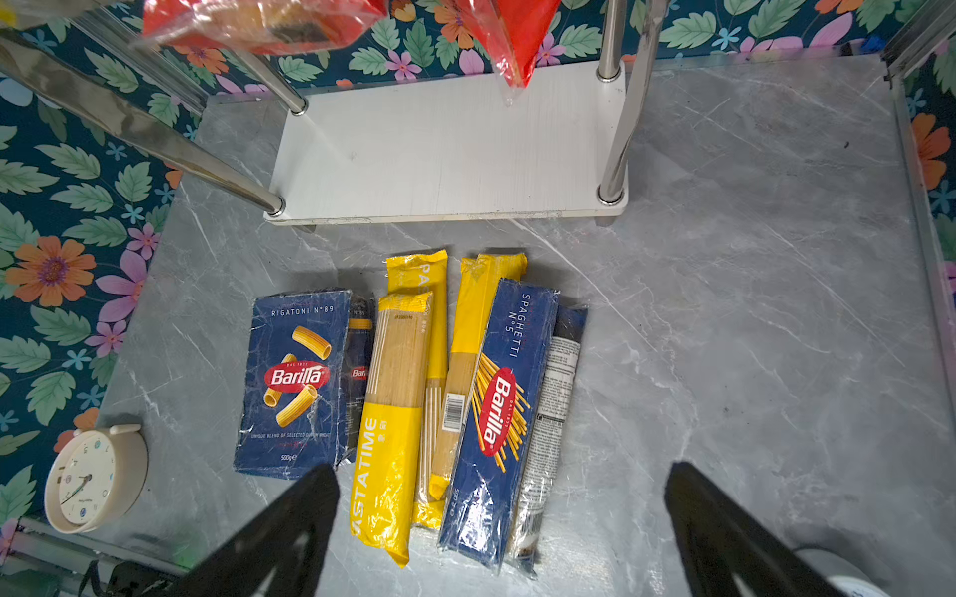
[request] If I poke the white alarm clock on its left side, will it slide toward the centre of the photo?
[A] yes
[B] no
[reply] [A] yes
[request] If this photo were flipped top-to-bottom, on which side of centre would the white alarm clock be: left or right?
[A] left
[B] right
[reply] [A] left
